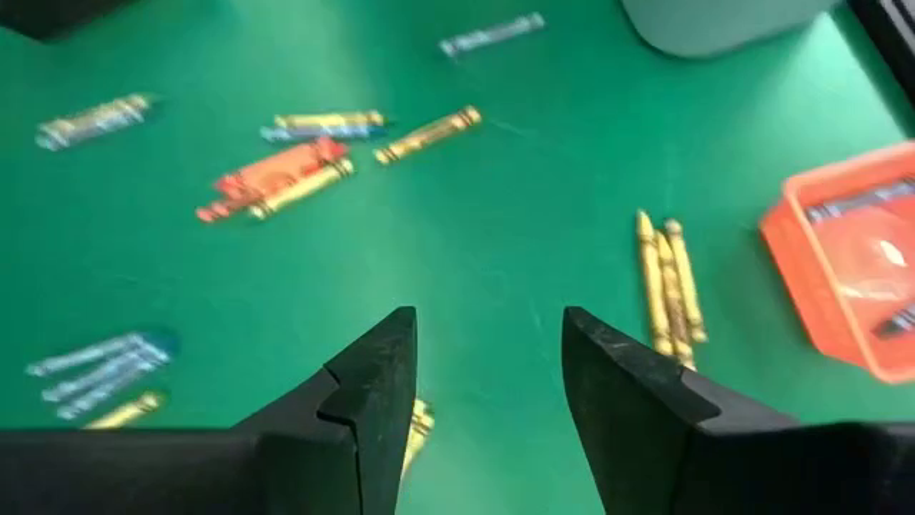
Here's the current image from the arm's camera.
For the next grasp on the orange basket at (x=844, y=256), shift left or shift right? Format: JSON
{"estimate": "right"}
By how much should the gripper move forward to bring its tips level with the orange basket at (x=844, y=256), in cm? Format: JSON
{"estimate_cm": 18.0}
